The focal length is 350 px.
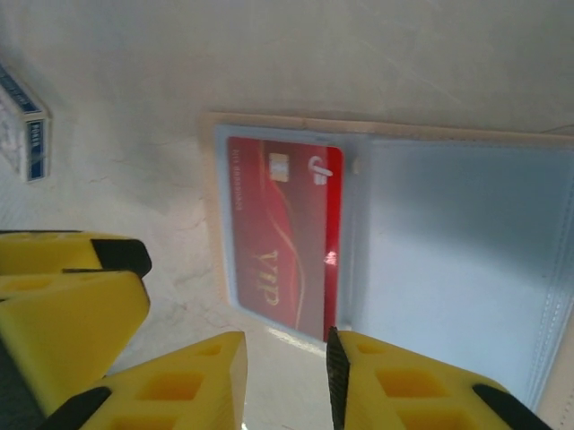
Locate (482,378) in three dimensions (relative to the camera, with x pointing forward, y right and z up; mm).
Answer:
(64, 37, -30)

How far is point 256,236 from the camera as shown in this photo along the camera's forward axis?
0.524ft

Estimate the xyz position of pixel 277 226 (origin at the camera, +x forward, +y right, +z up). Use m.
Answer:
(0.150, -0.002, -0.004)

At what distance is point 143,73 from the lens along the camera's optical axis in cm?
18.1

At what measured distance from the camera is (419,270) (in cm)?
12.0

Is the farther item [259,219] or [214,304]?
[214,304]

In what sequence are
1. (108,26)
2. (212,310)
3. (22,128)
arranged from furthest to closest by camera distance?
(22,128) → (212,310) → (108,26)

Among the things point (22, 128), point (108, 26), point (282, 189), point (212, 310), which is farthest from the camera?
point (22, 128)

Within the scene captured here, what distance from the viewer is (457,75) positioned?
0.335 ft

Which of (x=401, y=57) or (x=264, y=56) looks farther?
(x=264, y=56)

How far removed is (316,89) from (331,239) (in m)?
0.057

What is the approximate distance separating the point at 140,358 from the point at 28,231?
19.2 centimetres

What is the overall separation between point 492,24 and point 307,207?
0.080 m

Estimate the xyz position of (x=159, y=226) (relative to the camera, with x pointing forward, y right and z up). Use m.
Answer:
(0.221, -0.078, -0.006)

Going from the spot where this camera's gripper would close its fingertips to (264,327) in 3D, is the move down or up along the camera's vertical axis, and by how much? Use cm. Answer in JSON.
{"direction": "down", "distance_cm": 2.6}

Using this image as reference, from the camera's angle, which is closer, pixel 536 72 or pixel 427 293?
pixel 536 72

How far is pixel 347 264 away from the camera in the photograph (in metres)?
0.136

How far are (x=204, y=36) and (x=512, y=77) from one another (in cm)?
11.8

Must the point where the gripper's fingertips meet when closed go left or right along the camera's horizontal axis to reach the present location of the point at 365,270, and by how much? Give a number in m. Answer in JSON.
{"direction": "right", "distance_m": 0.030}

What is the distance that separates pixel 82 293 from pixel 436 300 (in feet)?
0.360

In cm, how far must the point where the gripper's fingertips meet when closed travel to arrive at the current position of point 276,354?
11.1

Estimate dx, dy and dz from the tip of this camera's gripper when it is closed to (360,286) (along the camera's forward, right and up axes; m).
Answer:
(0.044, 0.028, 0.008)

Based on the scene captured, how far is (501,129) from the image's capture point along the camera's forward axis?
100 mm

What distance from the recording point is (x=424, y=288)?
0.121 metres

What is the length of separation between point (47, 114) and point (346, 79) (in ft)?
0.773

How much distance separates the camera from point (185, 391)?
6.9 centimetres

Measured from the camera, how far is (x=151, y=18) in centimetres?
16.5
